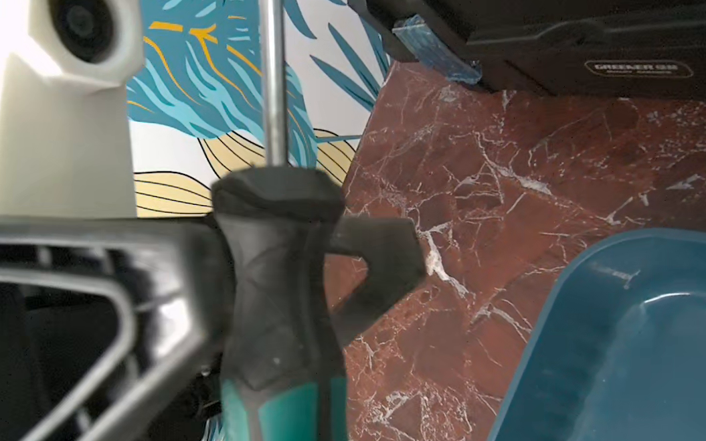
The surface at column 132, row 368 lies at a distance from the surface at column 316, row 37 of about 65 cm.
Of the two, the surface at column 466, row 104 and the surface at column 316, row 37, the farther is the surface at column 316, row 37.
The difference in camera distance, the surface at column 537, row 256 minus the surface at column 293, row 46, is -26 cm.
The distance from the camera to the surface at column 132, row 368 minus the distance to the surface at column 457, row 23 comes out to -29 cm.
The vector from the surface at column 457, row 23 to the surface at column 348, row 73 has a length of 36 cm.
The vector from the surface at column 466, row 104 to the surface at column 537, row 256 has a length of 19 cm.
